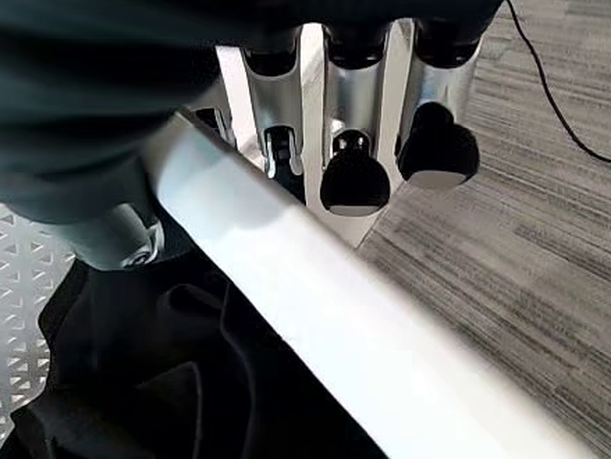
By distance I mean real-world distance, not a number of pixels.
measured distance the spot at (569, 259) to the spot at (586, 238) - 1.8 inches
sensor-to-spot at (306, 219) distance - 3.4 inches
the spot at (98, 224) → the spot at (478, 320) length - 31.7 inches
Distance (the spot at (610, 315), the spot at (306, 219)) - 30.9 inches
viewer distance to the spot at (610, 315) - 27.3 inches
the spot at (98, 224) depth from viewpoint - 3.3 inches
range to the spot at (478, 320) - 31.0 inches
